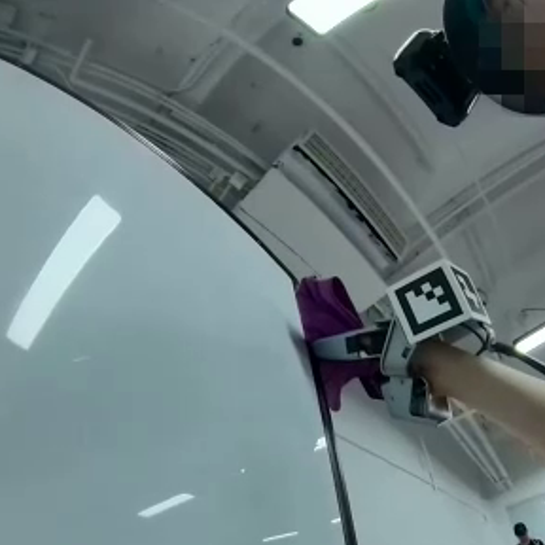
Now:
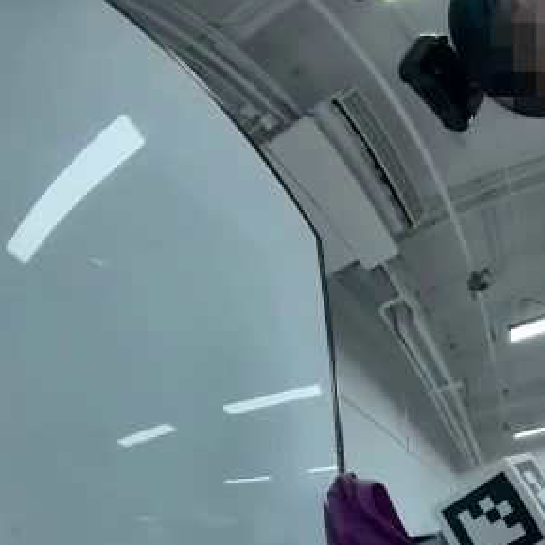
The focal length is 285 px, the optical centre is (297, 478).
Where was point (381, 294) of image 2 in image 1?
hidden
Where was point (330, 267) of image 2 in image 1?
hidden
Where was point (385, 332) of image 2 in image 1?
hidden
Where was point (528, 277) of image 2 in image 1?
[521, 287]
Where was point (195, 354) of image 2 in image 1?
[59, 476]
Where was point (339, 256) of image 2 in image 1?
hidden
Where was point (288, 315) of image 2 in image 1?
[251, 372]
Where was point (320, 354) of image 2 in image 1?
[307, 416]
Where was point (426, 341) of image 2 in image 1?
hidden
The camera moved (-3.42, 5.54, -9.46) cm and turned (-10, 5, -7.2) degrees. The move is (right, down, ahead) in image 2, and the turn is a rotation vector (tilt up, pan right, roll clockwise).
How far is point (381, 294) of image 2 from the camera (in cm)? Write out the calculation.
Same point in image 1: hidden, so can't triangulate
Estimated depth ≈ 193.8 cm
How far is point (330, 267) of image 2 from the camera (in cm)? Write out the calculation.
Same point in image 1: hidden, so can't triangulate
Estimated depth ≈ 157.7 cm
